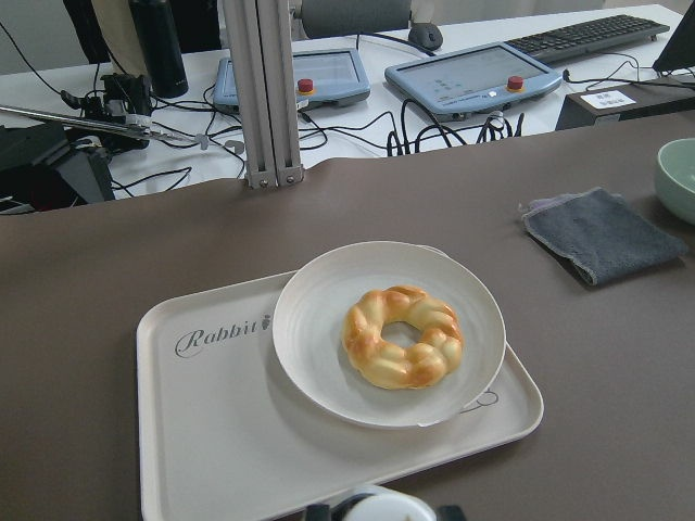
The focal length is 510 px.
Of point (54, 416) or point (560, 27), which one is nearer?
point (54, 416)

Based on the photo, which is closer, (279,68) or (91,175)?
(279,68)

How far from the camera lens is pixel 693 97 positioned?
0.87m

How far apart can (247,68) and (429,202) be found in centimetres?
25.1

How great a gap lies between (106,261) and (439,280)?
343mm

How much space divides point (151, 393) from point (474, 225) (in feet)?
1.22

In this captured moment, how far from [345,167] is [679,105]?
635 millimetres

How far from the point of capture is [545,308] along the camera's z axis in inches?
18.98

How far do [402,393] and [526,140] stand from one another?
17.56 inches

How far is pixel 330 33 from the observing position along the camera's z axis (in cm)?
190.9

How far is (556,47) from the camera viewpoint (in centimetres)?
112.5

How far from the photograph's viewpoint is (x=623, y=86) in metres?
0.90

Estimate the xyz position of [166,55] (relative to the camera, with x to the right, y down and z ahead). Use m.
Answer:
(-0.348, -0.399, 0.969)

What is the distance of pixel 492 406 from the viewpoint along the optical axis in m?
0.41

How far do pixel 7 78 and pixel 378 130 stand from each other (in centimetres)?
82.2

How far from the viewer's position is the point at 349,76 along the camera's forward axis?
101.1cm

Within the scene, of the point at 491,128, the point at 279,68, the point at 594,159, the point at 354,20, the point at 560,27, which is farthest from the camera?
the point at 354,20

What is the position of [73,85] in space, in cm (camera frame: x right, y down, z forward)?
(-57.6, -37.4, 105.5)

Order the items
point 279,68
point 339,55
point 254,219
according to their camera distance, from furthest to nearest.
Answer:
point 339,55 > point 254,219 > point 279,68

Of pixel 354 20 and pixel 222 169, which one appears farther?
pixel 354 20

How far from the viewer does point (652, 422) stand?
0.40m

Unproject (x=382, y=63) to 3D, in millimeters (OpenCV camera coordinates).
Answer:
(77, -445, 1123)

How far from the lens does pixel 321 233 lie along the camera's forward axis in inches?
22.01
